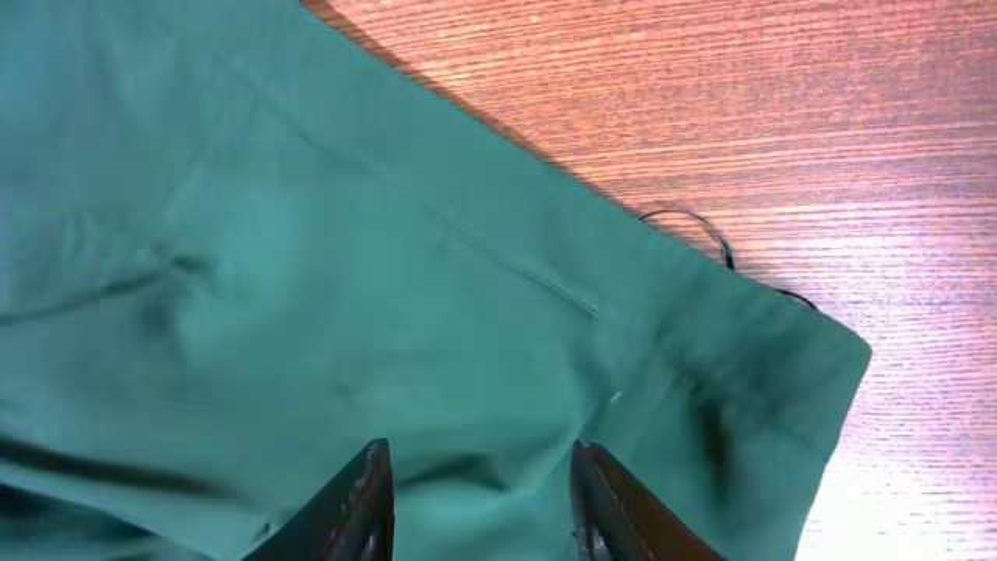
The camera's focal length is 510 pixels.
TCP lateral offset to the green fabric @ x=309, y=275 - 78mm left
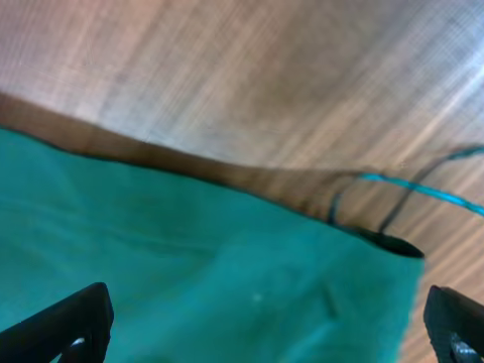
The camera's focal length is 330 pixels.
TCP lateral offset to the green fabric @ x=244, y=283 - 17mm left
